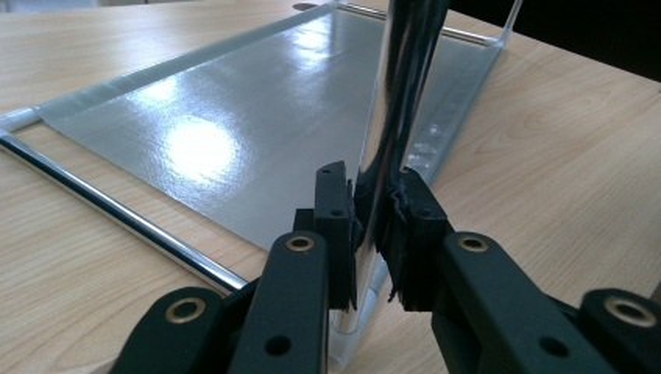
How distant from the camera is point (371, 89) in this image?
1.078 feet

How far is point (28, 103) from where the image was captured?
257 millimetres

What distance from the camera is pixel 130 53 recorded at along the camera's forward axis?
0.34 metres

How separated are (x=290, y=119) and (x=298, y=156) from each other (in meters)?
0.05

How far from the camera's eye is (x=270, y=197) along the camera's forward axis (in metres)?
0.21

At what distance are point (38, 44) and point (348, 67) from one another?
1.030 feet

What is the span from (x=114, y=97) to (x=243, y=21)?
0.779 feet

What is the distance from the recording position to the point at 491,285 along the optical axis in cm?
6.1

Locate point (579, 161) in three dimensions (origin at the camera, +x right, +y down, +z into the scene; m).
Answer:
(0.198, -0.021, 0.267)

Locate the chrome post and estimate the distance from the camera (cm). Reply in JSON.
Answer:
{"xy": [390, 141], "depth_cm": 8.3}

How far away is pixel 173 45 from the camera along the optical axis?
365mm

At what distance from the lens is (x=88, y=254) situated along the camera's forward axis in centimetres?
16.3

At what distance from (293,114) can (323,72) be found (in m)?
0.09

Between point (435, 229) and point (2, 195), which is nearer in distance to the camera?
point (435, 229)

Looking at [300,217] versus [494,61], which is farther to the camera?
[494,61]

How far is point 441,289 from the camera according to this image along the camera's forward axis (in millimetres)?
77

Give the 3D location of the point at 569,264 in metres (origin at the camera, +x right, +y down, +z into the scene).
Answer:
(0.133, 0.043, 0.186)
